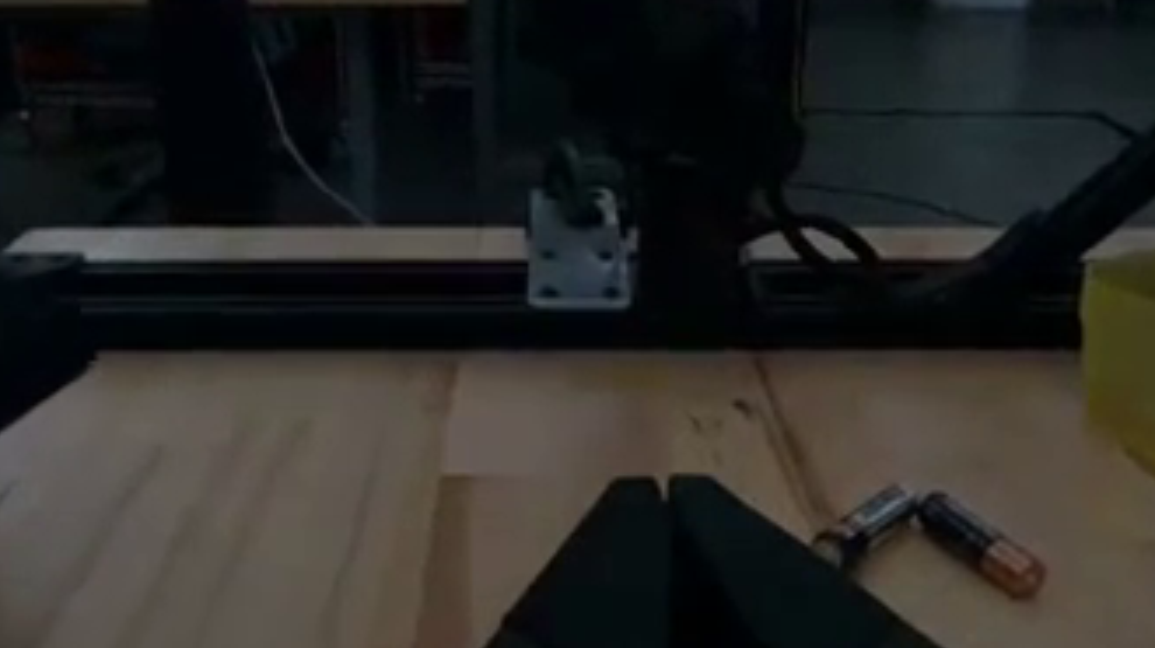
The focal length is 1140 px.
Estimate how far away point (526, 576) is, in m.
0.374
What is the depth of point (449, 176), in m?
3.119
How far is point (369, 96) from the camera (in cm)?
291.3
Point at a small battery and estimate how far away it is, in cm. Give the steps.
Pixel: (950, 523)
Opposite edges: (918, 503), (1039, 587)
Span in pixels = sqrt((1039 - 918)^2 + (587 - 503)^2) = 147 px
Physical span ≈ 4.8 cm
Depth = focal length * physical span / span in pixels = 1140 * 4.8 / 147 = 37.2 cm
